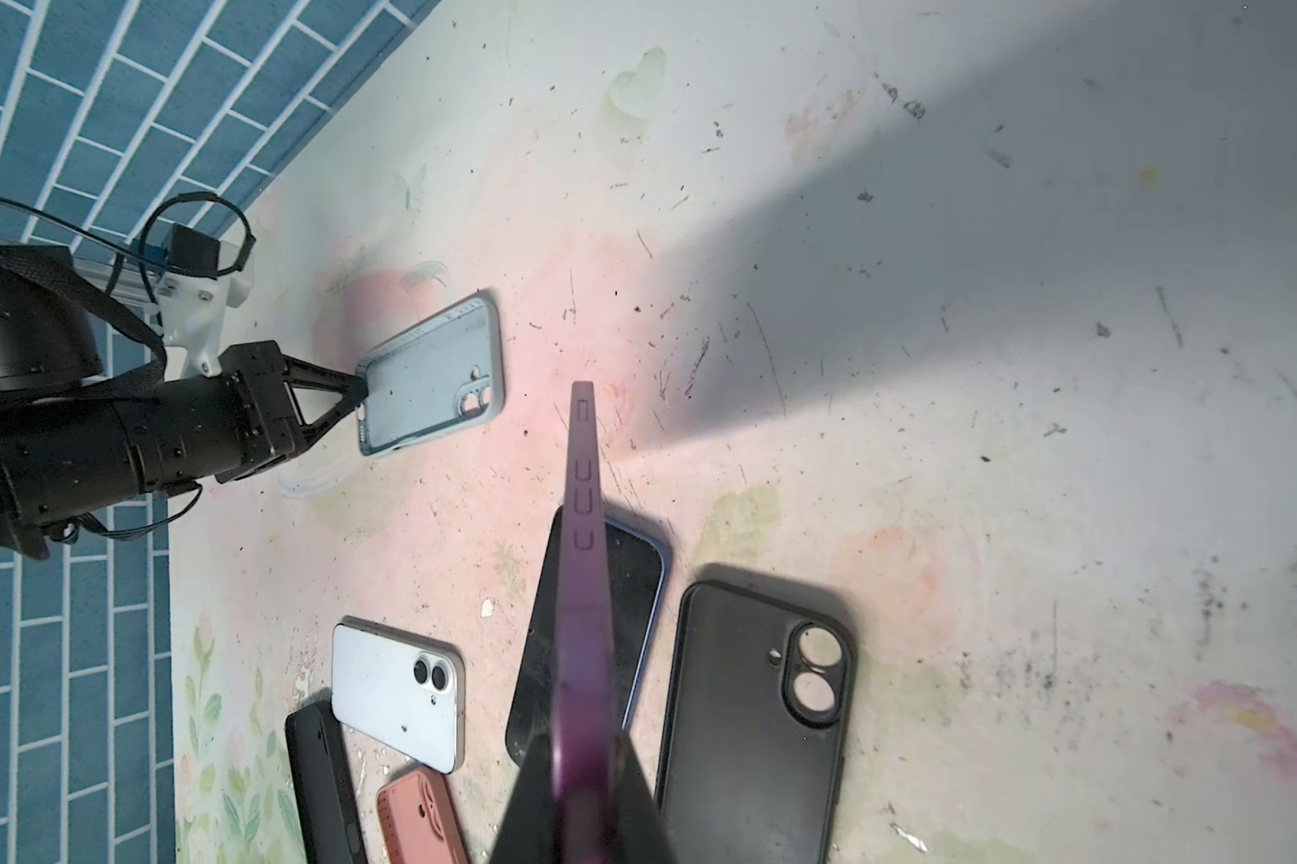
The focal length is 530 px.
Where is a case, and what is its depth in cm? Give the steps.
Pixel: (435, 379)
Endpoints: (411, 326), (447, 434)
Apparent span = sqrt((447 - 411)^2 + (434 - 326)^2) = 114 px
Physical span ≈ 8.5 cm
Depth = focal length * physical span / apparent span = 530 * 8.5 / 114 = 39.5 cm
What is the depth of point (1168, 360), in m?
0.166
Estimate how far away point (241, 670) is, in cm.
53.9
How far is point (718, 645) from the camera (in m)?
0.244
